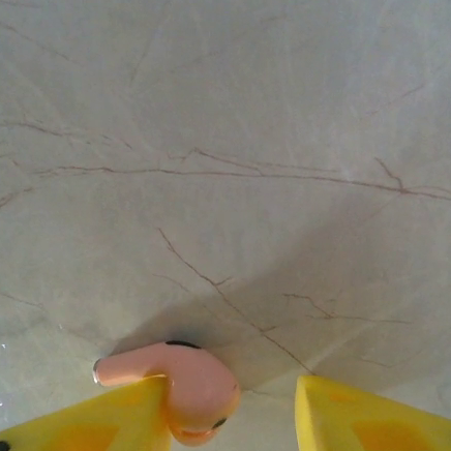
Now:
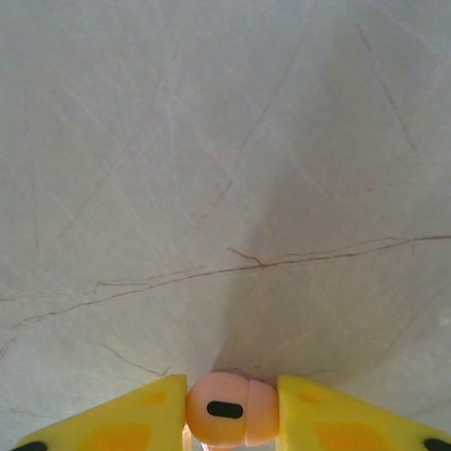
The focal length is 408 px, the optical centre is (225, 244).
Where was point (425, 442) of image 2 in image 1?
on the gripper
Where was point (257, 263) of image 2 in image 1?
[398, 185]
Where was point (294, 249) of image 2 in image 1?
[444, 183]
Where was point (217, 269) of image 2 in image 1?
[352, 178]
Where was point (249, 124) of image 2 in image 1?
out of view
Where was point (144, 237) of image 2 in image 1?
[287, 111]
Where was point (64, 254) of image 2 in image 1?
[168, 97]
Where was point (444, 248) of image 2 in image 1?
out of view
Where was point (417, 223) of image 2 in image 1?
out of view
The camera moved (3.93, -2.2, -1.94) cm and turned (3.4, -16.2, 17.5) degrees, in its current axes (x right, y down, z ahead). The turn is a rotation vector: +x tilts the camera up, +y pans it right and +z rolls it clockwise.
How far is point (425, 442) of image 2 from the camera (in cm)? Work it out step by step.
Same point in image 1: it moves with the camera, so can't triangulate
Depth by eye ≈ 6.2 cm
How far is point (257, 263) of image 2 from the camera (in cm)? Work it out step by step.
Same point in image 1: (398, 185)
Lens distortion: small
Without the rotation = (398, 185) rotated by (-3.4, 16.2, -17.5) degrees = (523, 125)
Shift in x = 523 − 257 = 266 px
Pixels from centre = 523 − 225 = 298 px
Depth = (focal length × move right − pixels from centre × move ahead) / shift = (408 × 3.93 − 298 × (-1.94)) / 266 = (1603.44 − (-578.12)) / 266 = 2181.56 / 266 = 8.2 cm
